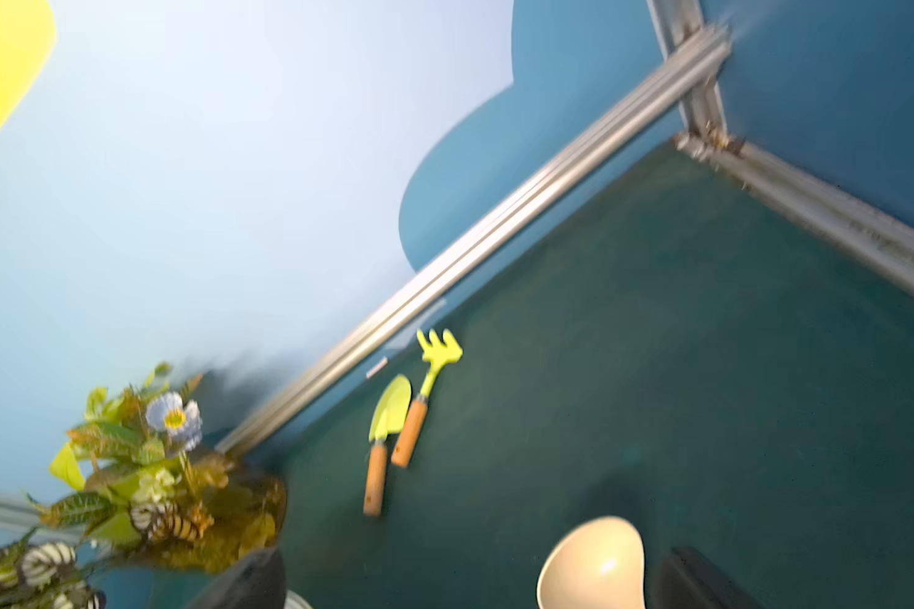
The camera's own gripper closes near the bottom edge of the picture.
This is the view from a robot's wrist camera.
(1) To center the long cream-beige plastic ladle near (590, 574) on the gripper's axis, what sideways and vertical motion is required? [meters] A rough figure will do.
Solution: Right by 0.10 m, down by 0.21 m
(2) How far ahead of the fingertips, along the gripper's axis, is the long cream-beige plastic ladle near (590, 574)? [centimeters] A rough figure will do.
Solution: Approximately 16 cm
